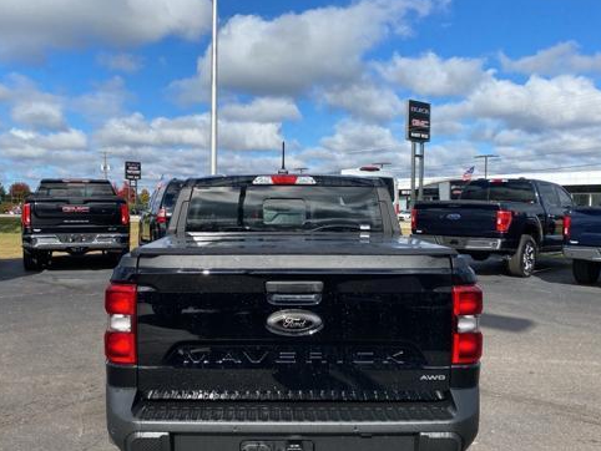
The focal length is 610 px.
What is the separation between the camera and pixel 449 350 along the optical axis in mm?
2826

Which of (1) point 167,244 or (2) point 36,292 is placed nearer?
(1) point 167,244

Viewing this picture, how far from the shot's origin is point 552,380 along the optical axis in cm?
545

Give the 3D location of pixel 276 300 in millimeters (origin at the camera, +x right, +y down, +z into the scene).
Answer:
(-111, 342, 2761)

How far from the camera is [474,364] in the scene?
2.88 m

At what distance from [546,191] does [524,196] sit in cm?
65

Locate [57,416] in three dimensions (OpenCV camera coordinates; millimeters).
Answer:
(-1760, 1389, 4343)

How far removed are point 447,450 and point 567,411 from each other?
2404mm

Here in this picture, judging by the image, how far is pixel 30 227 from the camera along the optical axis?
39.4ft

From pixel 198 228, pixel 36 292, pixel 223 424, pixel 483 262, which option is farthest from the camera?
pixel 483 262

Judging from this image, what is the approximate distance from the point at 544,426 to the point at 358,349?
90.5 inches

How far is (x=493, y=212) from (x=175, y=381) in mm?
9939

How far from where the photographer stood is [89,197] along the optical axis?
40.9 ft

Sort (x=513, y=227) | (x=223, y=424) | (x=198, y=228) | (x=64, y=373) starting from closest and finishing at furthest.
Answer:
(x=223, y=424)
(x=198, y=228)
(x=64, y=373)
(x=513, y=227)

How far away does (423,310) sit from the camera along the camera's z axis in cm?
280

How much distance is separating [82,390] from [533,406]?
358 centimetres

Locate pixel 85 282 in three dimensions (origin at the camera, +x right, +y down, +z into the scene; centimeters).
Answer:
(-395, 104, 1106)

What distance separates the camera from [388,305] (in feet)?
9.14

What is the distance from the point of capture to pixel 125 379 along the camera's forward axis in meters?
2.76

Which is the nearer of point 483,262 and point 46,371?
point 46,371

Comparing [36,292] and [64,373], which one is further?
[36,292]

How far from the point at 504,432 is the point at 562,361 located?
2177mm

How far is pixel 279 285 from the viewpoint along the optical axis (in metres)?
2.75
